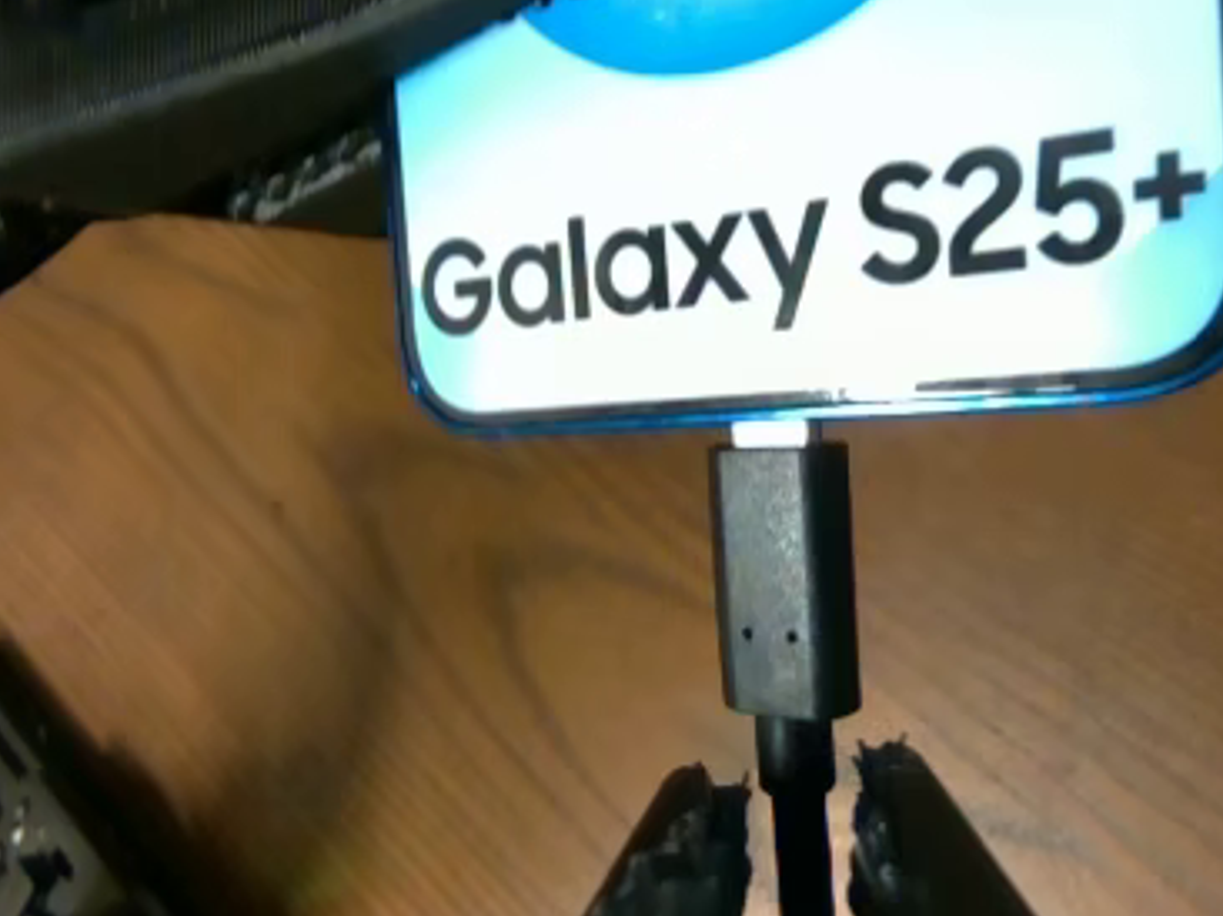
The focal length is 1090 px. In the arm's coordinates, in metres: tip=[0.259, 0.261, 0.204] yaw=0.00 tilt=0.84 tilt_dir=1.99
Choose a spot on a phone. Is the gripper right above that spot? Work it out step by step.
Phone: pixel (847, 175)
Going straight down, the gripper lands at: (764, 854)
Error right in the picture ≈ 0.019 m
Error up in the picture ≈ 0.049 m
Picture right, in the arm's axes = (cos(yaw), sin(yaw)) = (cos(0.00), sin(0.00)) = (1.000, 0.000)
Picture up, in the arm's axes = (-sin(yaw), cos(yaw)) = (0.000, 1.000)
Move = error right · picture right + error up · picture up = 0.019 · (1.000, 0.000) + 0.049 · (0.000, 1.000) = (0.019, 0.049) m
Target = tip + move = (0.259, 0.261) + (0.019, 0.049) = (0.278, 0.310) m
Length of the move = √(0.019² + 0.049²) = 0.053 m
Lined up (within 0.02 m)? 0.053 ≥ 0.02, so no
